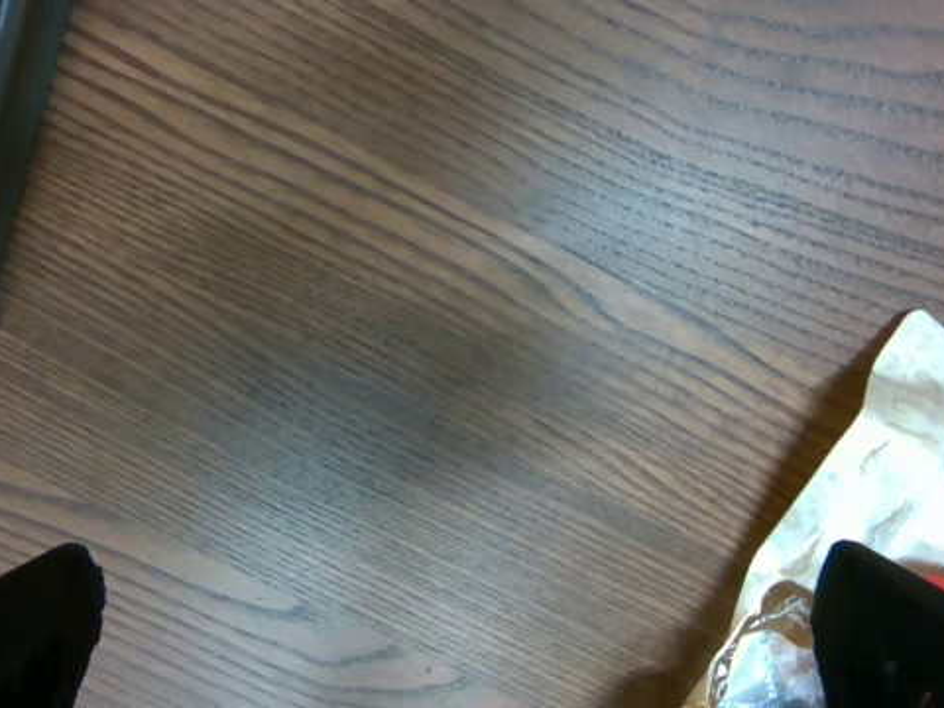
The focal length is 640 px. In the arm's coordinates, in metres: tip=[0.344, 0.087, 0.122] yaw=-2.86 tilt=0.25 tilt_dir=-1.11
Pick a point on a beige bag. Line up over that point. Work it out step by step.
Beige bag: at (935, 488)
Going straight down, the gripper lands at: (453, 378)
Error right in the picture ≈ 0.146 m
Error up in the picture ≈ -0.025 m
Picture right, in the arm's axes = (cos(yaw), sin(yaw)) = (cos(-2.86), sin(-2.86)) = (-0.961, -0.278)
Picture up, in the arm's axes = (-sin(yaw), cos(yaw)) = (0.278, -0.961)
Move = error right × picture right + error up × picture up = 0.146 × (-0.961, -0.278) + (-0.025) × (0.278, -0.961) = (-0.147, -0.017) m
Goal = tip + move = (0.344, 0.087) + (-0.147, -0.017) = (0.197, 0.070) m
Distance to move = √((-0.147)² + (-0.017)²) = 0.148 m
Lined up to begin with (within 0.02 m)? 0.148 ≥ 0.02, so no
